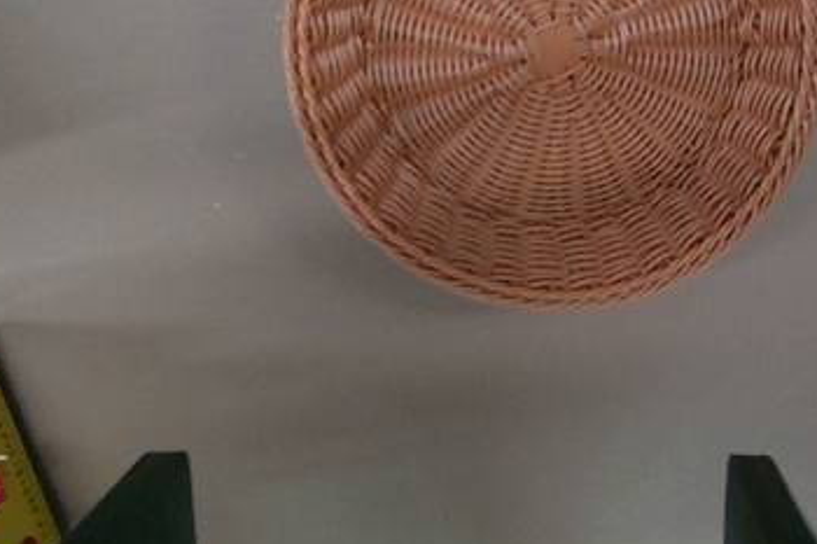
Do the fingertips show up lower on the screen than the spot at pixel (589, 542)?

No.

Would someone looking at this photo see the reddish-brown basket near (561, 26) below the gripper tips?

No.

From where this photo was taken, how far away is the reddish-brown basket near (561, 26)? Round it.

I'd estimate 52 cm.

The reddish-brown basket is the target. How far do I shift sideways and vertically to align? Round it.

Translate 3 cm to the right and 8 cm up.

